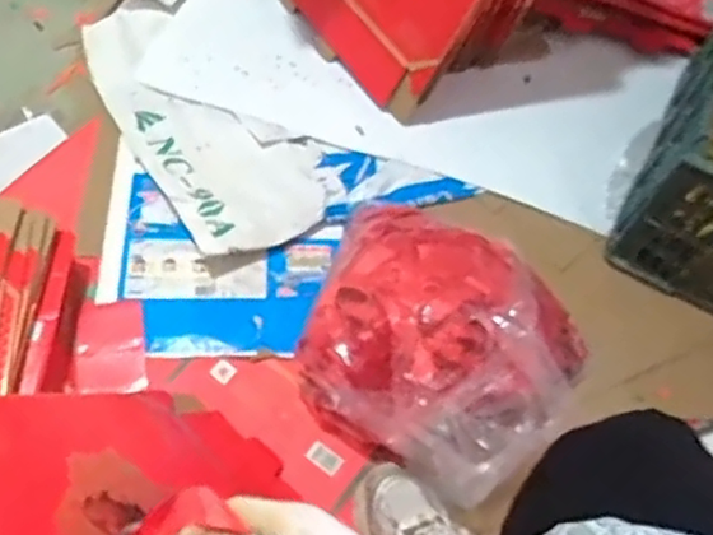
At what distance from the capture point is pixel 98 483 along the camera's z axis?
2.346 ft

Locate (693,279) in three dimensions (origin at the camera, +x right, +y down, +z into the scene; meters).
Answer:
(0.450, 0.016, 1.106)

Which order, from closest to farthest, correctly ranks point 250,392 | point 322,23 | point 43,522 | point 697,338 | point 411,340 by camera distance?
point 43,522 < point 411,340 < point 250,392 < point 697,338 < point 322,23

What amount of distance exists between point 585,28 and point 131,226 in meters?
0.796

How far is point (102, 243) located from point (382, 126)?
0.433 metres

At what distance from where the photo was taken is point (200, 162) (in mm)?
1133

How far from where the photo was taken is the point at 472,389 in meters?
0.884

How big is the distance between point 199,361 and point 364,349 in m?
0.239

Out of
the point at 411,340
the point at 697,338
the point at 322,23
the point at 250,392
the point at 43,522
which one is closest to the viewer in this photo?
the point at 43,522

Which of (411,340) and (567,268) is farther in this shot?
(567,268)

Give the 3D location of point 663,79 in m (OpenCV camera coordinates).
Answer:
(0.498, -0.304, 1.338)

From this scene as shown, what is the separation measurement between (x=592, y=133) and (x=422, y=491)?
640mm

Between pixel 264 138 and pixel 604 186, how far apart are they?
51.4 cm

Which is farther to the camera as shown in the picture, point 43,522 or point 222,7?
point 222,7

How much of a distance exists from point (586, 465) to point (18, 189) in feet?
2.911

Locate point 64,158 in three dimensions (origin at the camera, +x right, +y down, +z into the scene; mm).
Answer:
(-418, -156, 1154)

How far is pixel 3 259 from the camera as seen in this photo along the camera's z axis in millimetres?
923

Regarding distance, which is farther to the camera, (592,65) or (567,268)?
(592,65)

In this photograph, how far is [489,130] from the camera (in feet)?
3.890

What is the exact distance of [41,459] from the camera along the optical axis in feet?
2.240

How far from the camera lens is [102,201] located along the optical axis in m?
1.105

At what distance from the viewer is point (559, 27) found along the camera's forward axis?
1.329 metres

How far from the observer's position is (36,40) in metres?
1.281
